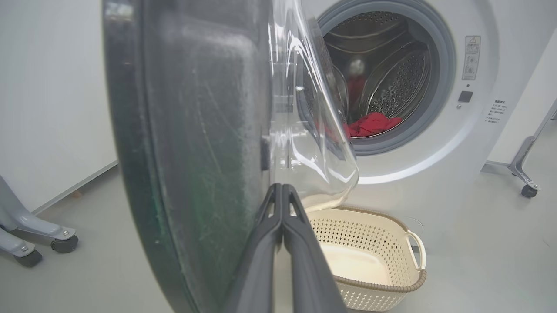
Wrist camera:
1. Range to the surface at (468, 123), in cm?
roughly 41.4 centimeters
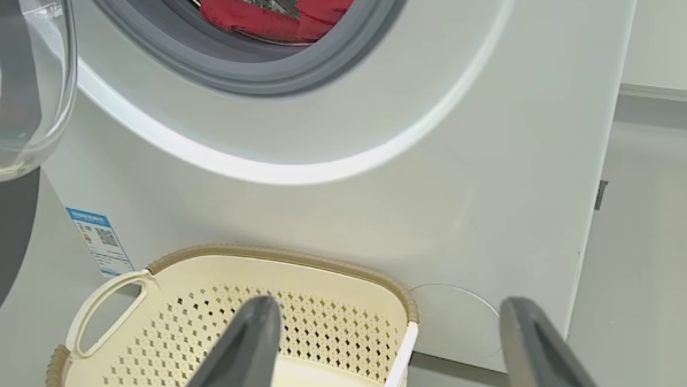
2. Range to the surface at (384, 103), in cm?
roughly 42.1 centimeters
